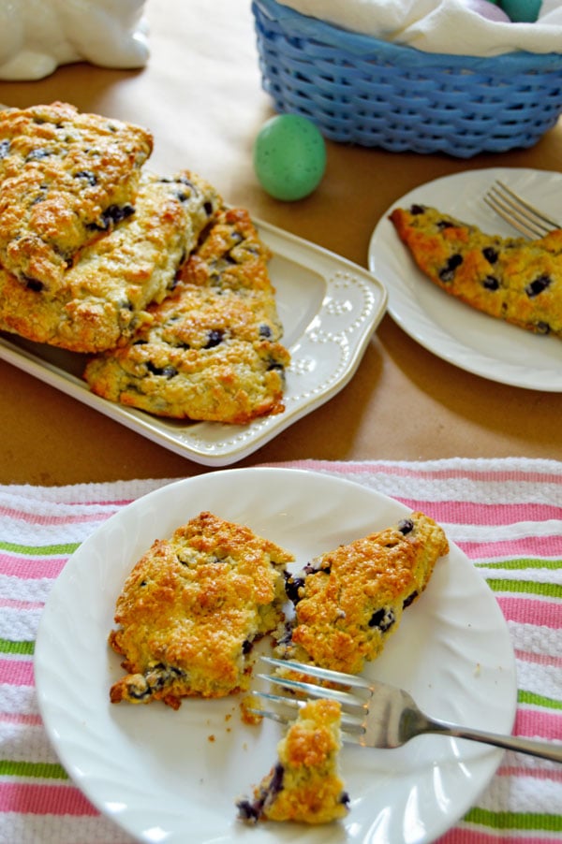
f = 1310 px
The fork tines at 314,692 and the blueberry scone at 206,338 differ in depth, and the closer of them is the fork tines.
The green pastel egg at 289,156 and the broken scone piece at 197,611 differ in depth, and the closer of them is the broken scone piece.
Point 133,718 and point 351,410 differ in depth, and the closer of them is point 133,718.
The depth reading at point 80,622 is 0.561 m.
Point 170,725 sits 0.545 m from the camera.
